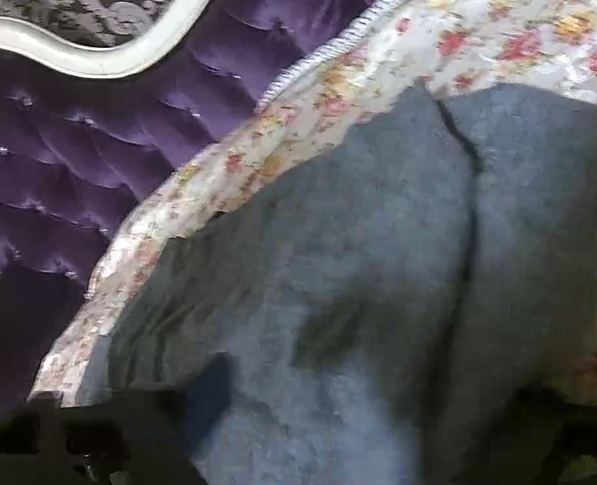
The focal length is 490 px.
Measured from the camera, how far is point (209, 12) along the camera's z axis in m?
0.49

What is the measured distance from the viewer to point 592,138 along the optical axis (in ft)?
0.40

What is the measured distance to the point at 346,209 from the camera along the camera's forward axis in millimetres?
205

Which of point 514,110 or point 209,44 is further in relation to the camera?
point 209,44

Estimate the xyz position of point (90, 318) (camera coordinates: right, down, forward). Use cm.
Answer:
(-26.9, 9.7, 58.8)

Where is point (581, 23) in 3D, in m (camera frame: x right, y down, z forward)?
(0.128, -0.102, 0.181)

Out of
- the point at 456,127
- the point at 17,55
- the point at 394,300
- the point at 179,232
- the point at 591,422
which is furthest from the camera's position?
the point at 17,55

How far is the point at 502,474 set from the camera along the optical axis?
2.39 inches

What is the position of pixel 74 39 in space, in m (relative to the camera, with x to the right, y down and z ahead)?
(-0.328, -0.291, 0.612)

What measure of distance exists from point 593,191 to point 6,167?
80.6 cm

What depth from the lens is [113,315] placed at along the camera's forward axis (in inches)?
19.82

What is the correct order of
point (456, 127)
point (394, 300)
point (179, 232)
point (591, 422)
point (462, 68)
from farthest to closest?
point (179, 232) > point (462, 68) > point (456, 127) > point (394, 300) > point (591, 422)

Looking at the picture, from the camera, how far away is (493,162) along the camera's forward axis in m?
0.16

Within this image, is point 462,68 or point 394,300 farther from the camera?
point 462,68

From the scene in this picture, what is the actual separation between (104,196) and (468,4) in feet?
1.99

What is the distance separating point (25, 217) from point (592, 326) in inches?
32.26

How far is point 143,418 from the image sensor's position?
8.2 centimetres

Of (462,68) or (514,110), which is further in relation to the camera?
(462,68)

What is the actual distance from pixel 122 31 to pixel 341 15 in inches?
12.98

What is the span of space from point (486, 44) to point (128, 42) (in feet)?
1.68

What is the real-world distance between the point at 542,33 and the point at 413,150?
0.09 m

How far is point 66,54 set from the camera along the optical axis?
24.28 inches

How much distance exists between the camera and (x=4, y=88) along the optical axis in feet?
2.10
